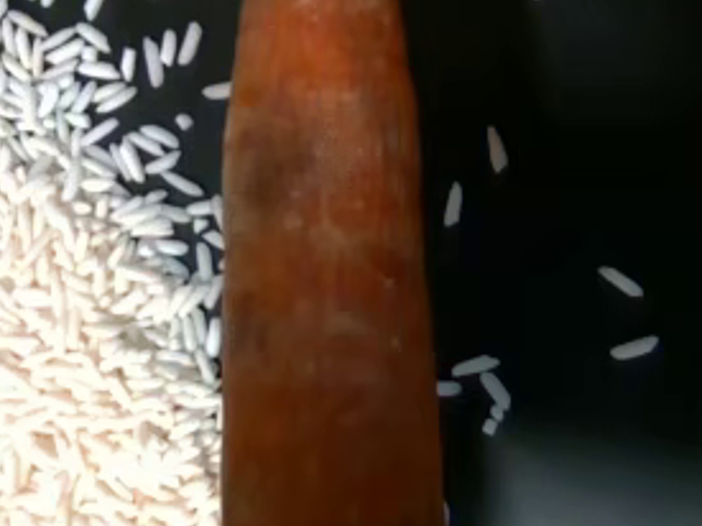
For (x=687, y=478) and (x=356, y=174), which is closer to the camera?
(x=356, y=174)

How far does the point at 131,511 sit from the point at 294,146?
0.250 feet

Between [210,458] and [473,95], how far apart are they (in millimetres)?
66

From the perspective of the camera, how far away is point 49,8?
127 mm

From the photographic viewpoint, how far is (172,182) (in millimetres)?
124

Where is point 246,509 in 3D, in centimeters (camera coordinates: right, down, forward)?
(-1.0, 2.4, 7.8)

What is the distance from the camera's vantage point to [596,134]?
0.11 m

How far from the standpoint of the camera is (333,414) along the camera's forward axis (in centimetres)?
7.7

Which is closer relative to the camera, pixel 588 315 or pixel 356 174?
pixel 356 174

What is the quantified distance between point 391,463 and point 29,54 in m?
0.09

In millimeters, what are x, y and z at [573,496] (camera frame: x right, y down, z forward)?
(32, 33, 117)

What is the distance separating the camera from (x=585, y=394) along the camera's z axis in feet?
0.38

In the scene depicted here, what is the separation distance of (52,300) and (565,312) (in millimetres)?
79

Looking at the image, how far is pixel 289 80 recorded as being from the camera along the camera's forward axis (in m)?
0.09

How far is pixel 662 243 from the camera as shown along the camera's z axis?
0.363 feet

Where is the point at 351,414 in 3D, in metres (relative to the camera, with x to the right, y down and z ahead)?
(0.000, 0.014, 0.077)

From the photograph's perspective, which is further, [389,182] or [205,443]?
[205,443]

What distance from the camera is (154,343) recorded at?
12.7cm

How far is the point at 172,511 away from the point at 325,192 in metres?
0.07

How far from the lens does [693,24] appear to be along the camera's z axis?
107 millimetres
